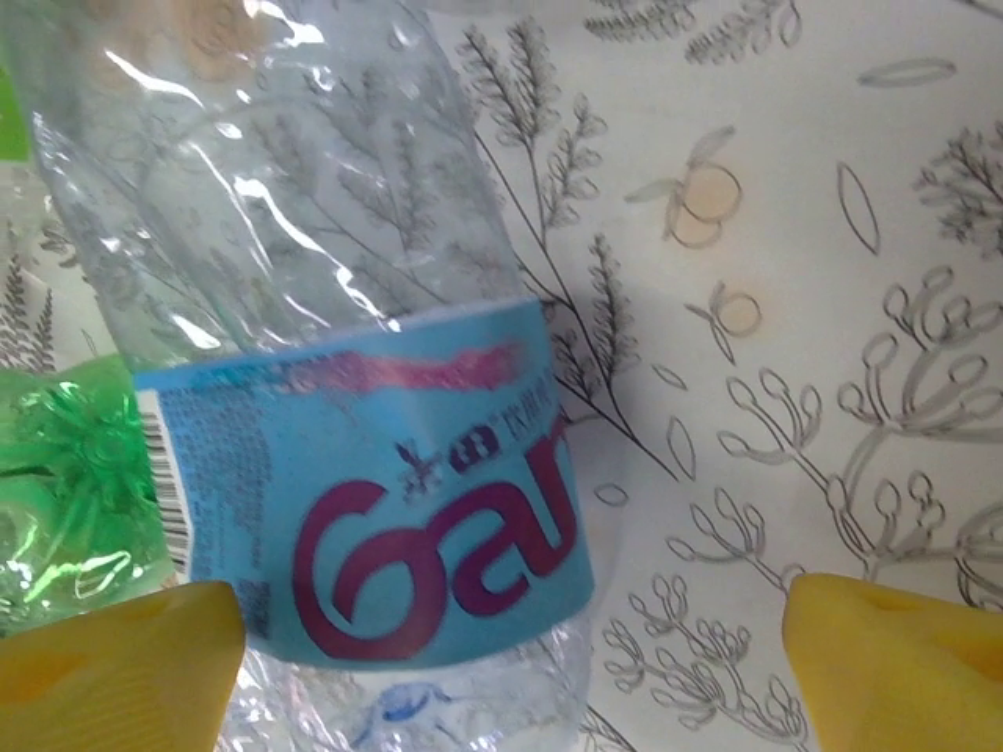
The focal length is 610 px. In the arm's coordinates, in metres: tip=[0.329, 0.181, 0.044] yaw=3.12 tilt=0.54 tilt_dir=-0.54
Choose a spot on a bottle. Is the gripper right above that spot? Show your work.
Bottle: at (262, 171)
Going straight down, the gripper lands at: (513, 608)
Error right in the image ≈ -0.080 m
Error up in the image ≈ 0.074 m
Image right, in the arm's axes = (cos(yaw), sin(yaw)) = (cos(3.12), sin(3.12)) = (-1.000, 0.022)
Image up, in the arm's axes = (-sin(yaw), cos(yaw)) = (-0.022, -1.000)
Move = error right * image right + error up * image up = -0.080 * (-1.000, 0.022) + 0.074 * (-0.022, -1.000) = (0.078, -0.076) m
New position = tip + move = (0.329, 0.181) + (0.078, -0.076) = (0.407, 0.105) m
Length of the move = sqrt(0.078^2 + (-0.076)^2) = 0.109 m
Lined up (within 0.02 m)? 0.109 >= 0.02, so no
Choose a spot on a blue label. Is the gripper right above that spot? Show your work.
Blue label: at (373, 478)
Going straight down, the gripper lands at: (513, 608)
Error right in the image ≈ -0.014 m
Error up in the image ≈ 0.024 m
Image right, in the arm's axes = (cos(yaw), sin(yaw)) = (cos(3.12), sin(3.12)) = (-1.000, 0.022)
Image up, in the arm's axes = (-sin(yaw), cos(yaw)) = (-0.022, -1.000)
Move = error right * image right + error up * image up = -0.014 * (-1.000, 0.022) + 0.024 * (-0.022, -1.000) = (0.013, -0.024) m
New position = tip + move = (0.329, 0.181) + (0.013, -0.024) = (0.342, 0.157) m
Length of the move = sqrt(0.013^2 + (-0.024)^2) = 0.027 m
Lined up (within 0.02 m)? 0.027 >= 0.02, so no
